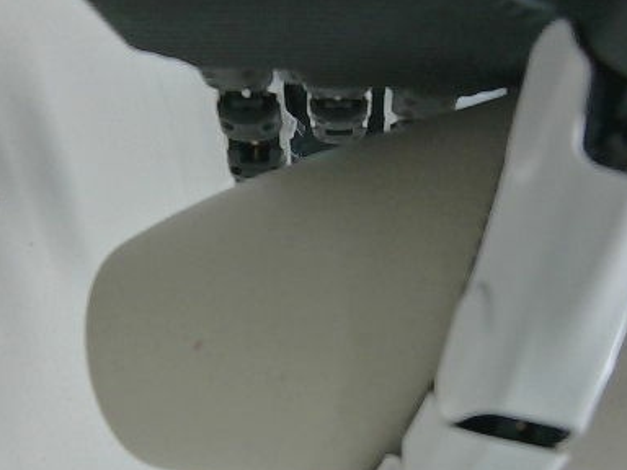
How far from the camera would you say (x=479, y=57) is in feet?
0.301

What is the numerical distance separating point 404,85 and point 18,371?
0.223 meters

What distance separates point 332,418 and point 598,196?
0.187 ft

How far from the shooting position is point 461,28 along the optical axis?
0.281ft

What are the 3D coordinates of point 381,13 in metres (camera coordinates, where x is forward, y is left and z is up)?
(0.083, -0.007, 0.024)

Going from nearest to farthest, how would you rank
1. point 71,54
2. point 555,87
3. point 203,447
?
1. point 555,87
2. point 203,447
3. point 71,54

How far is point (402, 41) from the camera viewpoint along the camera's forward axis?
8.9cm

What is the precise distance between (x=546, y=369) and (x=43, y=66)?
284 millimetres

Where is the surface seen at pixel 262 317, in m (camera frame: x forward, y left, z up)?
(0.118, 0.008, -0.013)

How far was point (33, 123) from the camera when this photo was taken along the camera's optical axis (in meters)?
0.303

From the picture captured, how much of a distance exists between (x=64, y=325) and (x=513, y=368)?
0.847 ft

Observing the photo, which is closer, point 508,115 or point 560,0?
point 560,0

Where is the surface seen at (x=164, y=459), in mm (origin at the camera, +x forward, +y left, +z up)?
(133, 27, -40)

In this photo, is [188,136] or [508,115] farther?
[188,136]

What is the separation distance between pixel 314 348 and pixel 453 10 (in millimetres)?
54

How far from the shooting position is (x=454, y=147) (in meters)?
0.114

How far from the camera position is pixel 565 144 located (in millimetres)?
73

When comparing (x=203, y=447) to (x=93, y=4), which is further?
(x=203, y=447)

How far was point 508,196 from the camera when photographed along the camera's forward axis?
8.0cm

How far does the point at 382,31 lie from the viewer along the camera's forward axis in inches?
3.41

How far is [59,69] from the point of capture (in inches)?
12.91

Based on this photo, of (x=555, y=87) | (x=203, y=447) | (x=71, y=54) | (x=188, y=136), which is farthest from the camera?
(x=188, y=136)
